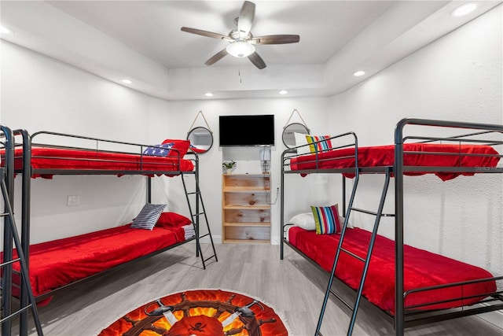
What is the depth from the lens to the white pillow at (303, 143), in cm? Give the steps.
Edges: (302, 133), (302, 154)
Physical span parallel to the image plane ≈ 27.6 cm
Span in the image = 154 - 133 = 21 px
Focal length ≈ 240 px
Distance from the camera = focal length × physical span / span in the image = 240 × 27.6 / 21 = 315.4 cm
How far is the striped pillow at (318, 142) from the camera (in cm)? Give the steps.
Edges: (307, 142), (331, 142)
Physical span parallel to the image plane ≈ 28.5 cm
Span in the image = 331 - 307 = 24 px
Distance from the camera = focal length × physical span / span in the image = 240 × 28.5 / 24 = 285.0 cm
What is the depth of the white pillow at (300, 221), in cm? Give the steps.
Edges: (288, 222), (315, 222)
Physical span parallel to the image plane ≈ 33.2 cm
Span in the image = 315 - 288 = 27 px
Distance from the camera = focal length × physical span / span in the image = 240 × 33.2 / 27 = 295.1 cm
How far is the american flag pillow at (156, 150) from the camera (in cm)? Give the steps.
Edges: (143, 151), (170, 149)
Physical span parallel to the image plane ≈ 35.0 cm
Span in the image = √((170 - 143)² + (151 - 149)²) = 27 px
Distance from the camera = focal length × physical span / span in the image = 240 × 35.0 / 27 = 311.1 cm
